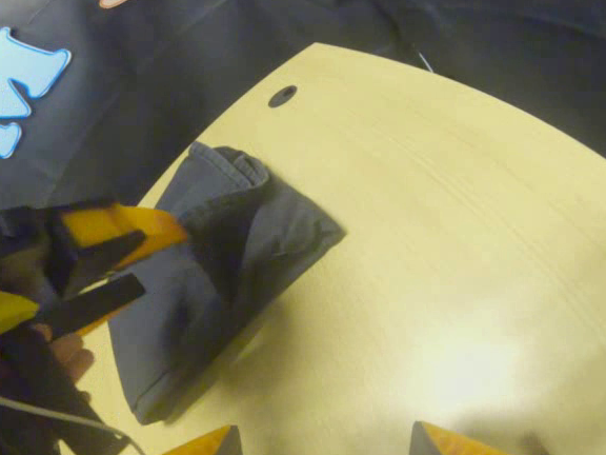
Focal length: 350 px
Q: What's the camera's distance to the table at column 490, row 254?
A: 203 mm
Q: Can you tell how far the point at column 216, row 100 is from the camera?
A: 762 mm
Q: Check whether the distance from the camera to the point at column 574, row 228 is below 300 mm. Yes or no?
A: Yes
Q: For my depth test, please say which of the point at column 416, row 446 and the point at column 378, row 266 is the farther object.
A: The point at column 378, row 266
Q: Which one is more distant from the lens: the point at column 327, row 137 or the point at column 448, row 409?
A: The point at column 327, row 137
